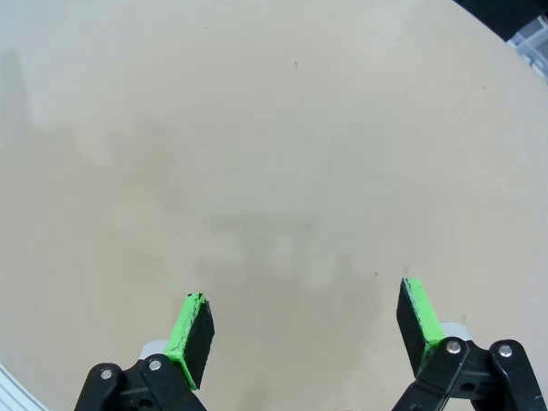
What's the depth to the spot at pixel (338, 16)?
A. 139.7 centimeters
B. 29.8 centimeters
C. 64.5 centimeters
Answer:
B
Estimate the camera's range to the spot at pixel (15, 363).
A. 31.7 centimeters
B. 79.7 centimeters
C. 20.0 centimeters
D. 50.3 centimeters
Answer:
C
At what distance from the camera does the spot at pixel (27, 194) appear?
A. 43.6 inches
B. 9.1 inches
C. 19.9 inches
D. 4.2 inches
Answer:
B
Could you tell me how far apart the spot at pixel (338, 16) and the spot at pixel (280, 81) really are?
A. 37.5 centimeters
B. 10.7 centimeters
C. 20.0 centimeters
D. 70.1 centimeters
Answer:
B
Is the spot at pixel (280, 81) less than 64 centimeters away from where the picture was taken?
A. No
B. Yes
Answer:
B
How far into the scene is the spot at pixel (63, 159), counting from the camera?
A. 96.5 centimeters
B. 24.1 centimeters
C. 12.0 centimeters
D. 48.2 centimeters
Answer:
B
